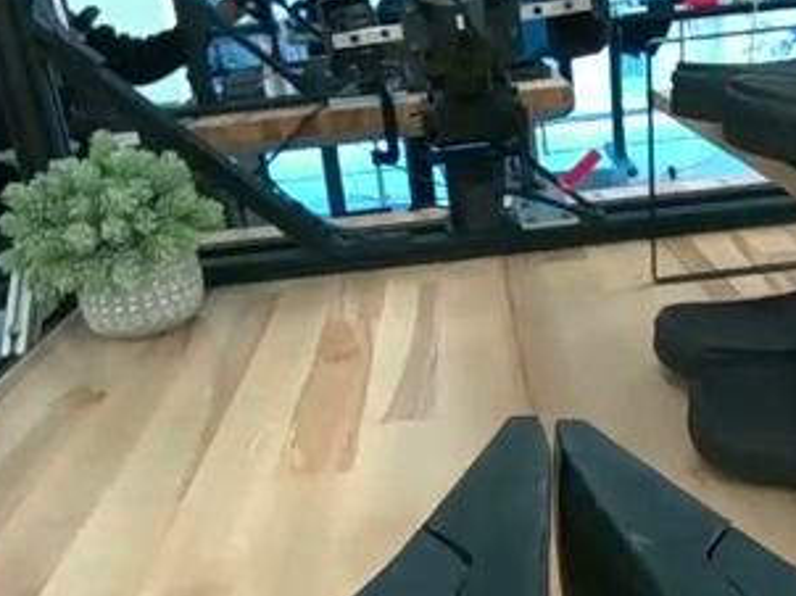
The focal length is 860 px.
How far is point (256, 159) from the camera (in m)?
1.743
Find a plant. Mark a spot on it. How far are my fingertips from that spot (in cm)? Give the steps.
Where the fingertips would meet: at (569, 454), depth ≈ 10.9 cm
Plant: at (106, 217), depth ≈ 60.2 cm
Forward = object depth - fingertip depth = 60.2 - 10.9 = 49.3 cm
Right of the fingertips ≈ -27.6 cm
Down from the fingertips ≈ -8.2 cm
Total distance = √(forward² + right² + down²) = √(49.3² + (-27.6)² + (-8.2)²) = 57.1 cm
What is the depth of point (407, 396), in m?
0.527
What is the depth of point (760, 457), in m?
0.392
